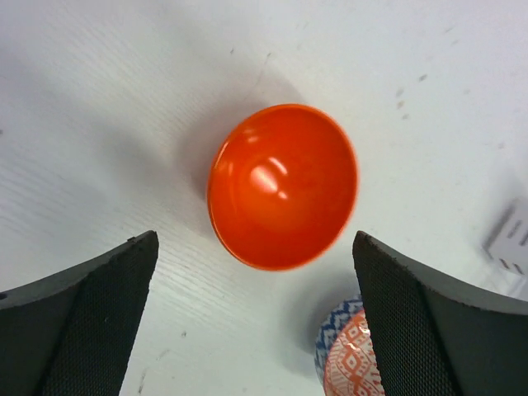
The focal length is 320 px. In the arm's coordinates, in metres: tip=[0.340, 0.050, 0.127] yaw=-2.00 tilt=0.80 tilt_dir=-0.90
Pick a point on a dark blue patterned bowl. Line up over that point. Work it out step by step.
Dark blue patterned bowl: at (343, 313)
Spot straight below the gripper: (217, 228)
Error right in the image ≈ 0.118 m
Error up in the image ≈ -0.092 m
Image right, in the arm's axes = (cos(yaw), sin(yaw)) = (cos(-2.00), sin(-2.00)) = (-0.416, -0.909)
Image up, in the arm's axes = (-sin(yaw), cos(yaw)) = (0.909, -0.416)
Move = error right × image right + error up × image up = 0.118 × (-0.416, -0.909) + (-0.092) × (0.909, -0.416) = (-0.133, -0.069) m
Target = tip + move = (0.340, 0.050) + (-0.133, -0.069) = (0.207, -0.019) m
Distance to move = √((-0.133)² + (-0.069)²) = 0.150 m
Lined up to begin with (within 0.02 m)? 0.150 ≥ 0.02, so no
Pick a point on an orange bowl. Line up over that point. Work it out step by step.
Orange bowl: at (283, 187)
Spot straight below the gripper: (217, 228)
Error right in the image ≈ 0.064 m
Error up in the image ≈ 0.019 m
Image right, in the arm's axes = (cos(yaw), sin(yaw)) = (cos(-2.00), sin(-2.00)) = (-0.416, -0.909)
Image up, in the arm's axes = (-sin(yaw), cos(yaw)) = (0.909, -0.416)
Move = error right × image right + error up × image up = 0.064 × (-0.416, -0.909) + 0.019 × (0.909, -0.416) = (-0.009, -0.066) m
Target = tip + move = (0.340, 0.050) + (-0.009, -0.066) = (0.331, -0.016) m
Distance to move = √((-0.009)² + (-0.066)²) = 0.067 m
Lined up to begin with (within 0.02 m)? 0.067 ≥ 0.02, so no
